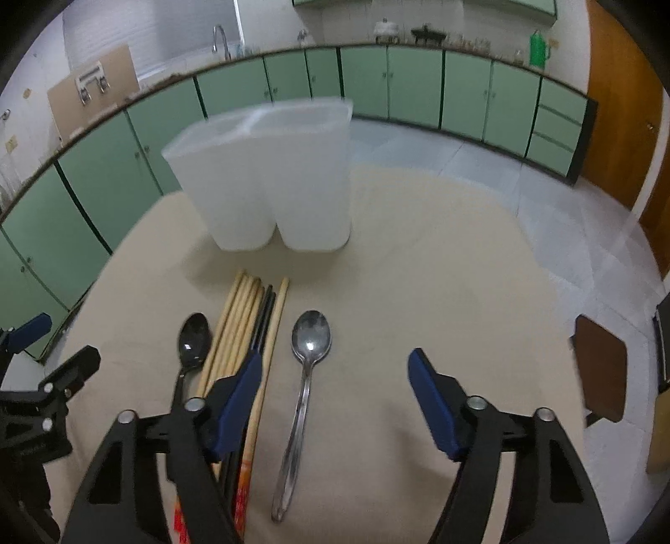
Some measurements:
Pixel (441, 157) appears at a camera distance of 140.6 cm.
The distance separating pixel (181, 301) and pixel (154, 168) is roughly 128.3 cm.
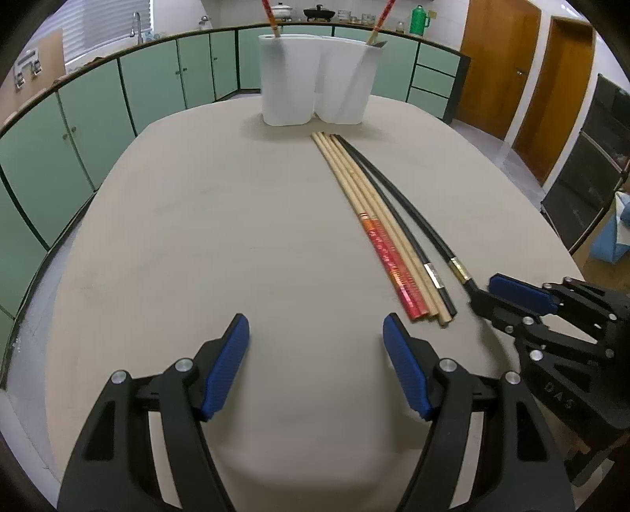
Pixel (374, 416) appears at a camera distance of 9.8 cm.
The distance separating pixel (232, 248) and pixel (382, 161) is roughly 17.7 cm.
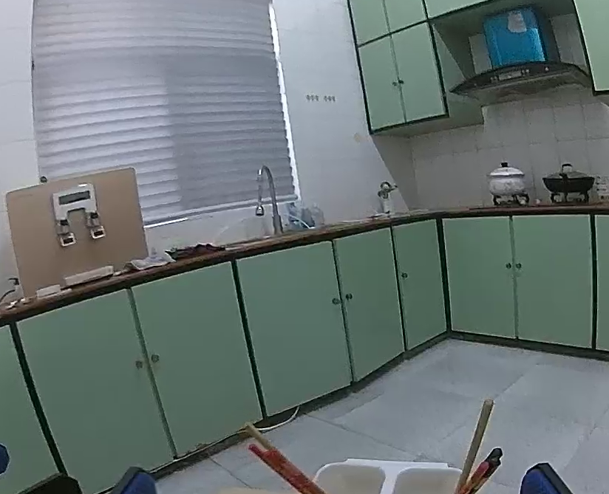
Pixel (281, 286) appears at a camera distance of 186.9 cm.
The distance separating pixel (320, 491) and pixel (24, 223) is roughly 154.9 cm.
